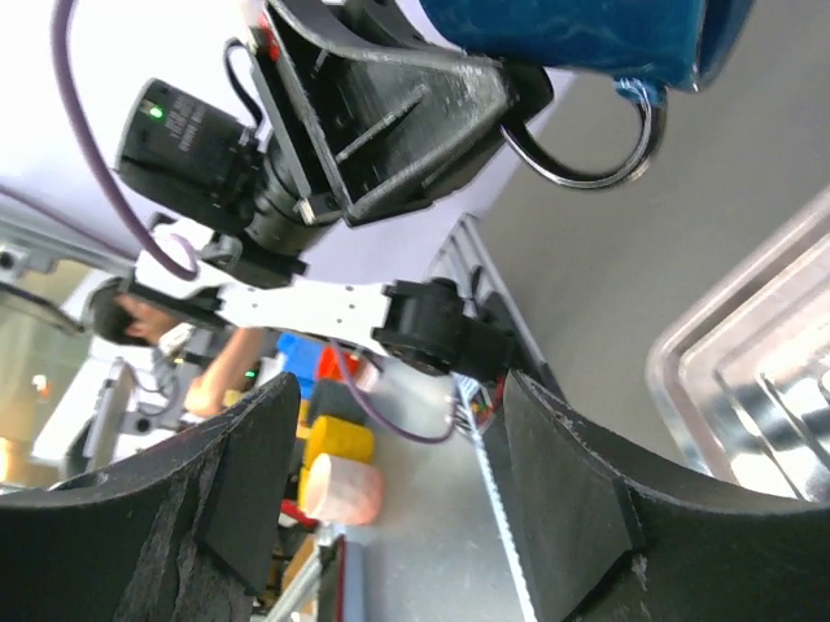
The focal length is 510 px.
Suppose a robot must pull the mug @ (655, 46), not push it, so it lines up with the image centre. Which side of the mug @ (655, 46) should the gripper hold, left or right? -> left
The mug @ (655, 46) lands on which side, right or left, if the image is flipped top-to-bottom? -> right
